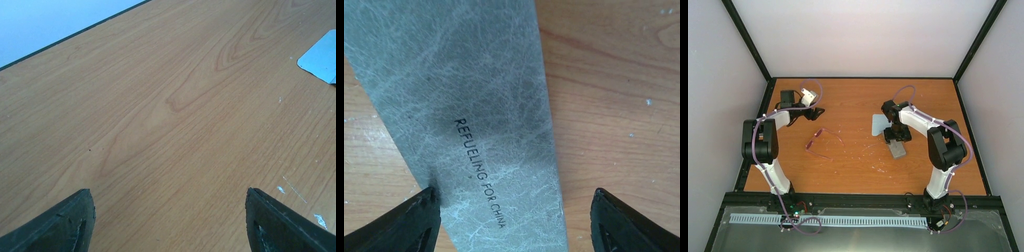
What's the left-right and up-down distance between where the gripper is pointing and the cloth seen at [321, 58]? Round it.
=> 22 cm to the right, 4 cm up
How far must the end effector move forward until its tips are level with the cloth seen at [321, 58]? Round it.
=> about 24 cm
